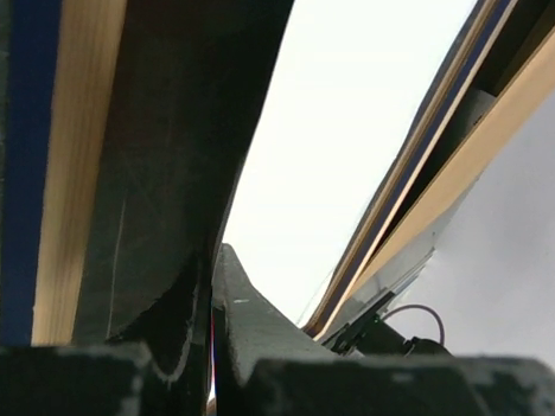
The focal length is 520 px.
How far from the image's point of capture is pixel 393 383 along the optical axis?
1.33 inches

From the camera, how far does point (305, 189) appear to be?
11.84 inches

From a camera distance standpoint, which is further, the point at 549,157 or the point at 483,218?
the point at 483,218

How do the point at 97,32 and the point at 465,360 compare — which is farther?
the point at 97,32

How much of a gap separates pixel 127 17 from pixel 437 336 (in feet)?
3.636

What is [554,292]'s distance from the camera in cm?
98.3

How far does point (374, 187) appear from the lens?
406 millimetres

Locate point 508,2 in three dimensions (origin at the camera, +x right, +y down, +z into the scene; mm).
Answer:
(144, -130, 336)

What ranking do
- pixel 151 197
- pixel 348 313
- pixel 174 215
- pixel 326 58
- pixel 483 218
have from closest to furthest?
pixel 151 197, pixel 174 215, pixel 326 58, pixel 348 313, pixel 483 218

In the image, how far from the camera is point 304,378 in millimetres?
33

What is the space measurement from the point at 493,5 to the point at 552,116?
0.653 meters

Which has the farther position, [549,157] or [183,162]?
[549,157]

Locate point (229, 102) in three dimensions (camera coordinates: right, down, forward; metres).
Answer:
(-0.018, -0.040, 0.190)

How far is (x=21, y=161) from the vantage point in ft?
0.396

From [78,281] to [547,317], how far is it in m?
1.028

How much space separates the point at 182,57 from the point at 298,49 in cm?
6.5

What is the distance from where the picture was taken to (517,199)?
0.973 metres

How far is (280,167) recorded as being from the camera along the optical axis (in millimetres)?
258

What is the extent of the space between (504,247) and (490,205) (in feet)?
0.268

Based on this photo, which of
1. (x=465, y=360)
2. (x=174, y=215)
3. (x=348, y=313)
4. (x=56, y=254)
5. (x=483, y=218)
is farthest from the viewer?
(x=483, y=218)

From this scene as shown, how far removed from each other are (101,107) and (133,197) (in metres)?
0.065

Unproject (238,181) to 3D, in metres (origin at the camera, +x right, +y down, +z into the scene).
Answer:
(-0.018, -0.012, 0.234)

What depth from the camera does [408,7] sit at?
26.1cm
